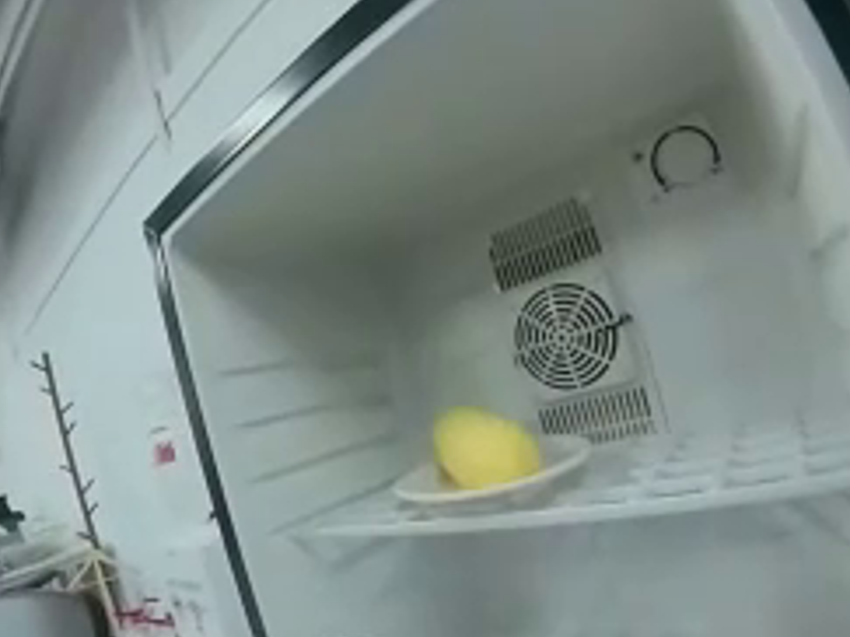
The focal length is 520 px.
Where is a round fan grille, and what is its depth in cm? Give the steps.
Location: (568, 330)
Opposite edges: (568, 285), (568, 390)
Size in pixels = 390 − 285 = 105 px
True size ≈ 8.0 cm
Distance from the camera = focal length × true size ÷ size in pixels = 520 × 8.0 ÷ 105 = 39.6 cm
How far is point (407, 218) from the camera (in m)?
0.424
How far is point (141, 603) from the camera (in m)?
2.243
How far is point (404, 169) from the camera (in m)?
0.340
